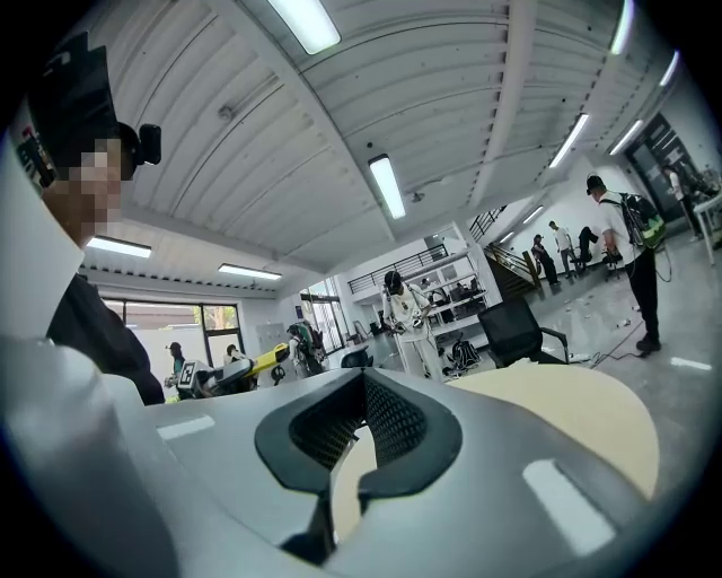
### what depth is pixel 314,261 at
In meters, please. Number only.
3.80

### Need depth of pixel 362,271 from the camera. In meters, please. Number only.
6.40

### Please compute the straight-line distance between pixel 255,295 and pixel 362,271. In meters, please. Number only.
3.75

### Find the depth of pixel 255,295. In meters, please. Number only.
4.20

